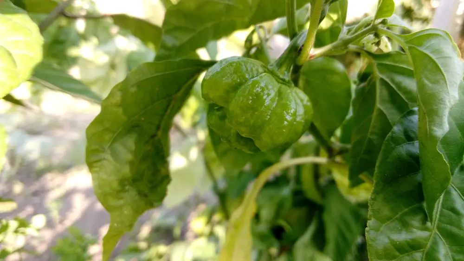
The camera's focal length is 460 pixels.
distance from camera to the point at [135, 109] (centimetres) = 18.6
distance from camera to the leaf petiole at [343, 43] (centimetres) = 17.3
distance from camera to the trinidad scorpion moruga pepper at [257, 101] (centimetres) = 15.3
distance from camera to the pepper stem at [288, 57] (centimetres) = 17.0
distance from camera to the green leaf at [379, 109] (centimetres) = 19.1
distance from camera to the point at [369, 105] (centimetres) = 19.7
